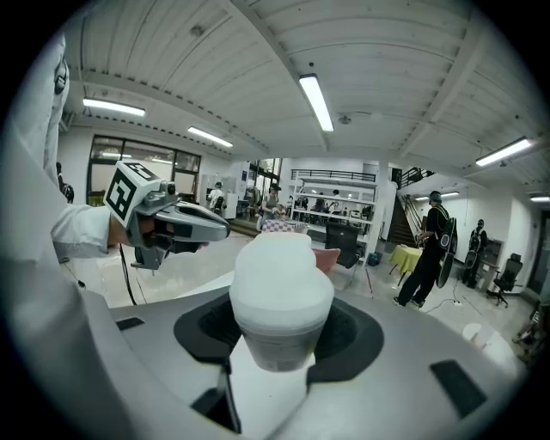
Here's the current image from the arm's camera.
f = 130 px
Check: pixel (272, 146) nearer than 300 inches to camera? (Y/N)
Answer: Y
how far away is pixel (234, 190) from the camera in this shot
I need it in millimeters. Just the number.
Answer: 5516
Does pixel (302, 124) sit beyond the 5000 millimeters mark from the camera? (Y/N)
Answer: N
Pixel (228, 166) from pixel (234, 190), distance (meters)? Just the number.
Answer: 1.128
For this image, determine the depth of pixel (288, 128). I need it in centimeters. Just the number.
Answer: 284.6
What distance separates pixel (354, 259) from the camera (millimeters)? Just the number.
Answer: 1812
